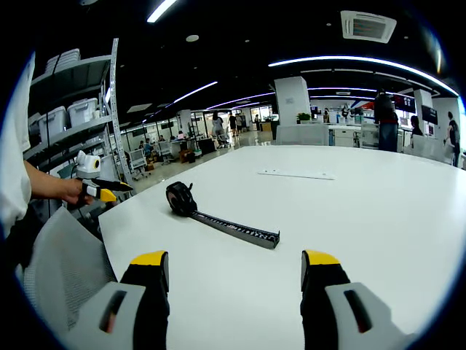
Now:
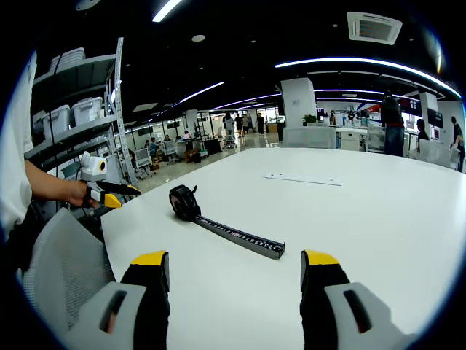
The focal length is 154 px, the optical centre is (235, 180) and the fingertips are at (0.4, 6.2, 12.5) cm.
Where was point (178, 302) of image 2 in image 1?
[177, 300]
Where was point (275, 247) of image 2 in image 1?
[269, 237]
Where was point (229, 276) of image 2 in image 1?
[227, 267]
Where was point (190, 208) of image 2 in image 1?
[186, 204]
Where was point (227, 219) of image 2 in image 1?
[223, 213]
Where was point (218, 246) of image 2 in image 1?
[214, 240]
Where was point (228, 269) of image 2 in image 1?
[225, 260]
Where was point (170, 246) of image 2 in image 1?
[168, 242]
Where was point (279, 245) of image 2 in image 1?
[273, 235]
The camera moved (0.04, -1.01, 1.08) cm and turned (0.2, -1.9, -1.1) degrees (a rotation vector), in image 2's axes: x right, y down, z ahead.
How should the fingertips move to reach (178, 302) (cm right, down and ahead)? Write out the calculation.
Same point in image 1: (177, 300)
Lens distortion: too large to triangulate
Estimated depth: about 16.1 cm
Right of the camera: about -8.4 cm
Down from the camera: about 17.8 cm
From the fingertips = (right, down, depth) - fingertips = (-8.4, 17.8, 16.1) - (0.4, 6.2, 12.5) = (-8.8, 11.6, 3.6) cm
Would closing now pinch that exact spot? no
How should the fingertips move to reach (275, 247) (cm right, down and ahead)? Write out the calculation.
Same point in image 1: (269, 237)
Lens distortion: small
With the camera's turn undone = (269, 237) rotated by (-0.2, 1.9, 1.1) degrees = (273, 239)
Shift in y = 239 - 247 = -8 px, too small to triangulate
Estimated depth: about 23.4 cm
Right of the camera: about 6.6 cm
Down from the camera: about 11.3 cm
From the fingertips = (right, down, depth) - fingertips = (6.6, 11.3, 23.4) - (0.4, 6.2, 12.5) = (6.2, 5.1, 10.9) cm
Would closing now pinch that exact spot? no
